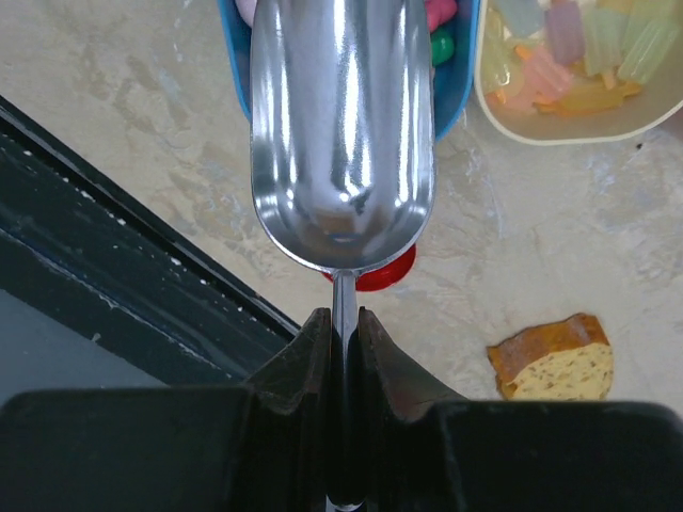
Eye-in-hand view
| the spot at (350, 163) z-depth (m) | 0.13 |
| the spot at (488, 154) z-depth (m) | 0.24 |
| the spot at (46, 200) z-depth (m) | 0.26 |
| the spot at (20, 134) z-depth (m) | 0.23 |
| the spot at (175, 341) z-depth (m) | 0.32 |
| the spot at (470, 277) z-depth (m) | 0.30 |
